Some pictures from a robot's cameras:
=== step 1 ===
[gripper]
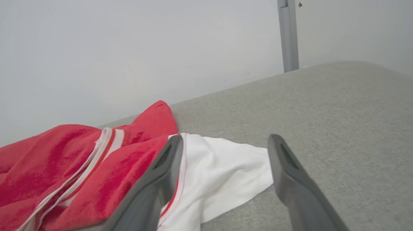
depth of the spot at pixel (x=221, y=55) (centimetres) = 55.3
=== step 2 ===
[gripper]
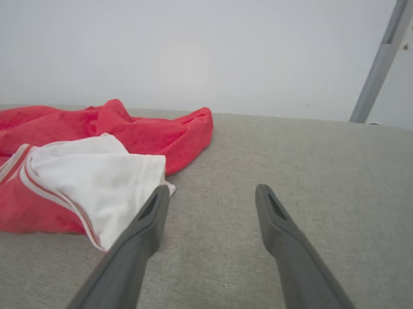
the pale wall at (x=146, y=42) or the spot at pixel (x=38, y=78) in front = pale wall at (x=146, y=42)
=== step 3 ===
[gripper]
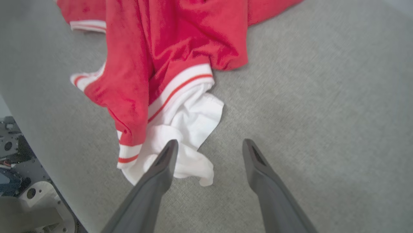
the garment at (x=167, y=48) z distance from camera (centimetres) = 15.5
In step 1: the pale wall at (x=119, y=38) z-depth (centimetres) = 50.9
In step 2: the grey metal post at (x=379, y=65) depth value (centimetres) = 46.5
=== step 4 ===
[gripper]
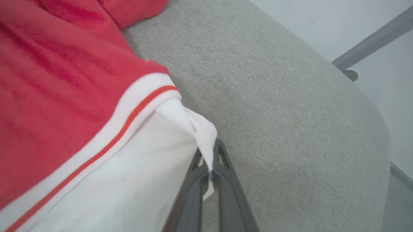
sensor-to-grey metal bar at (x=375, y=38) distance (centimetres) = 32.9
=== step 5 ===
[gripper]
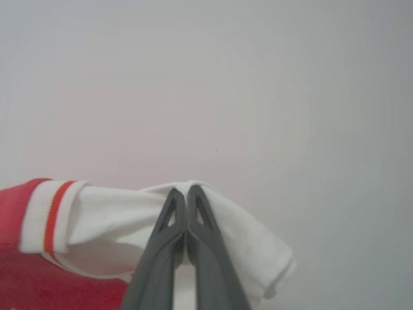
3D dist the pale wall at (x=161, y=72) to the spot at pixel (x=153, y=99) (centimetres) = 3.6
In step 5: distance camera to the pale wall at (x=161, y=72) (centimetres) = 31.0
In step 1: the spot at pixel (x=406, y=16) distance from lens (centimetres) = 57.7
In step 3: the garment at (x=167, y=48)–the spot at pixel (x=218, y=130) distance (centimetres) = 9.4
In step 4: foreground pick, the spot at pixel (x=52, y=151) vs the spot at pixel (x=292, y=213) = spot at pixel (x=52, y=151)
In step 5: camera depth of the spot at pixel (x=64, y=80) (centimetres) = 30.7
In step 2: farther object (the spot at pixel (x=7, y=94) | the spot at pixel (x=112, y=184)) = spot at pixel (x=7, y=94)
